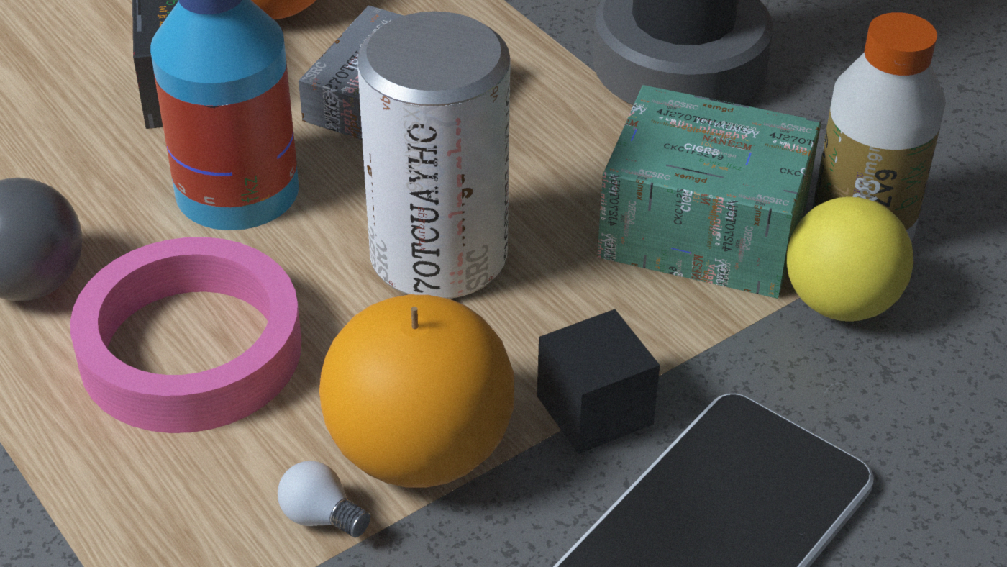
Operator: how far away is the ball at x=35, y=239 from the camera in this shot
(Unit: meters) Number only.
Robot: 0.75
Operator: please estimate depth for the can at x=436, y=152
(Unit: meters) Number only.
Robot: 0.72
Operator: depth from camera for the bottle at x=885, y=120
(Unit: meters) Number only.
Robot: 0.75
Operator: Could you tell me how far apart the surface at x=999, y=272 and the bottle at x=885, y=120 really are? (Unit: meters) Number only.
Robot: 0.11
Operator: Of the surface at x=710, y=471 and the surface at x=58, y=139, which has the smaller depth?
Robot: surface at x=710, y=471
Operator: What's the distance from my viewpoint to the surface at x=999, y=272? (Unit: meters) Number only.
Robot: 0.80
